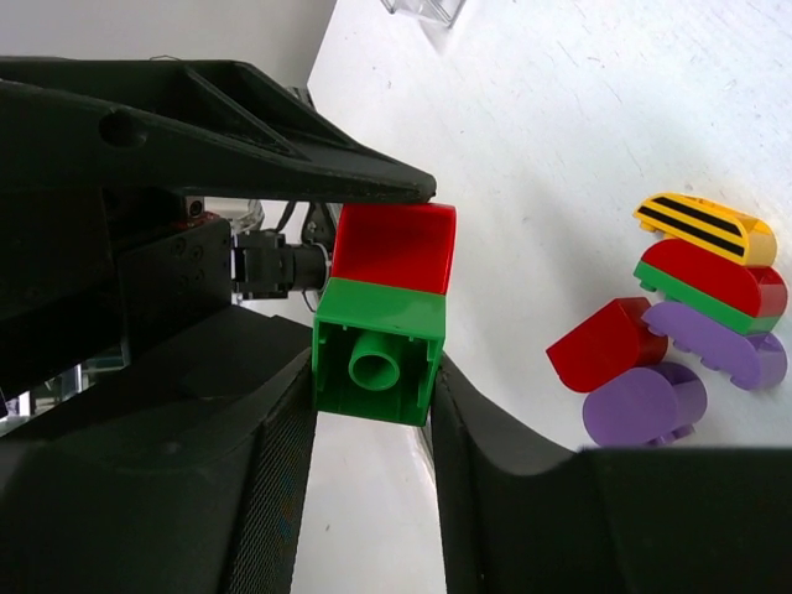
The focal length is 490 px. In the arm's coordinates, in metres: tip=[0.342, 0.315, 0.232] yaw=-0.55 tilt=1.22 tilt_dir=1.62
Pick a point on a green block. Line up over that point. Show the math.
Green block: pixel (378, 334)
Where the gripper would land: (682, 338)
Error right in the image ≈ 0.024 m, ignoring height (the point only appears left of the landing spot because of the viewpoint)
Error up in the image ≈ 0.009 m
Image right, in the arm's axes = (cos(yaw), sin(yaw)) = (cos(-0.55), sin(-0.55)) = (0.853, -0.523)
Image up, in the arm's axes = (-sin(yaw), cos(yaw)) = (0.523, 0.853)
Move = error right × image right + error up × image up = 0.024 × (0.853, -0.523) + 0.009 × (0.523, 0.853) = (0.025, -0.005) m
Target = tip + move = (0.342, 0.315) + (0.025, -0.005) = (0.367, 0.310) m
Distance to move = √(0.025² + (-0.005)²) = 0.025 m
Already lined up (within 0.02 m)? 0.025 ≥ 0.02, so no
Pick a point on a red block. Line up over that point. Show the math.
Red block: pixel (389, 244)
Where the gripper would land: (682, 338)
Error right in the image ≈ 0.015 m, ignoring height (the point only appears left of the landing spot because of the viewpoint)
Error up in the image ≈ 0.033 m
Image right, in the arm's axes = (cos(yaw), sin(yaw)) = (cos(-0.55), sin(-0.55)) = (0.853, -0.523)
Image up, in the arm's axes = (-sin(yaw), cos(yaw)) = (0.523, 0.853)
Move = error right × image right + error up × image up = 0.015 × (0.853, -0.523) + 0.033 × (0.523, 0.853) = (0.030, 0.020) m
Target = tip + move = (0.342, 0.315) + (0.030, 0.020) = (0.372, 0.335) m
Distance to move = √(0.030² + 0.020²) = 0.036 m
Already lined up (within 0.02 m)? 0.036 ≥ 0.02, so no
